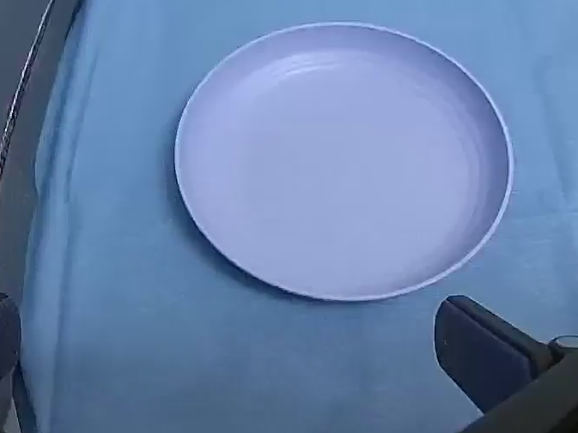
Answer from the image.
The real width of the lilac plate is roughly 7.9 inches.
Measured from the camera, the farther of the blue cloth at pixel (157,357) and the lilac plate is the lilac plate.
